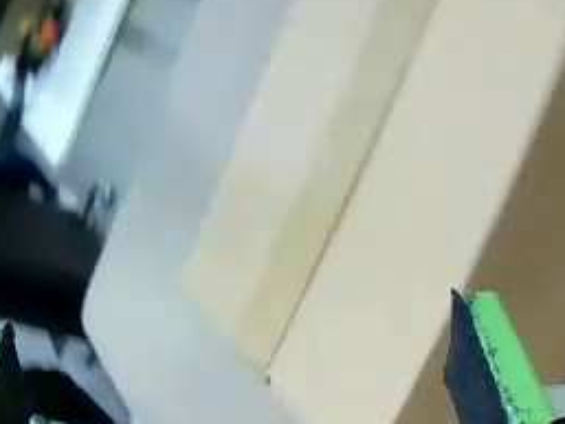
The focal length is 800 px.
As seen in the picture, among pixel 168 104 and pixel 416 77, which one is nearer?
pixel 416 77

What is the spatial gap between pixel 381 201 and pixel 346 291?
4.7 centimetres

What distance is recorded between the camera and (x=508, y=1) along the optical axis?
347mm

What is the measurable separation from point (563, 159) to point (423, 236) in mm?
71

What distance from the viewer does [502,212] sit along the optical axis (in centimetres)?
32.6

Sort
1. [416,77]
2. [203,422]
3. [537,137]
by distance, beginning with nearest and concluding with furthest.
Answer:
1. [537,137]
2. [416,77]
3. [203,422]

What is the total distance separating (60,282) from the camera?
271.8 cm

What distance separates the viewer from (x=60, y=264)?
277.9 cm

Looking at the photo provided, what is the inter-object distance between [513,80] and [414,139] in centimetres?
6.3

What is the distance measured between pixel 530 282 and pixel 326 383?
108 millimetres

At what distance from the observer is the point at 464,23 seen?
37.0cm

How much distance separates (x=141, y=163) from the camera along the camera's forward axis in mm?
960

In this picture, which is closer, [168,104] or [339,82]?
[339,82]

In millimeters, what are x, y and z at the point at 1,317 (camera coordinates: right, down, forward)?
(-967, 379, 2650)

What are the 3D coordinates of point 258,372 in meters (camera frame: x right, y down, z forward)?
(-0.012, 0.086, 0.425)

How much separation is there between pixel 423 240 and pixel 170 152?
0.582 metres

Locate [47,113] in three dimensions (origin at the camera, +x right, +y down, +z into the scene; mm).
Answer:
(-510, -212, 1680)

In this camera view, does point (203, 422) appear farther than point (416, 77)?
Yes

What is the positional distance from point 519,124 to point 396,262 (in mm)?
86

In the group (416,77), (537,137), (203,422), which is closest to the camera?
(537,137)

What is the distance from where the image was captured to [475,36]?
360mm

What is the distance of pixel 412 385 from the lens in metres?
0.336

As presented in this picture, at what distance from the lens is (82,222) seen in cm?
330.5
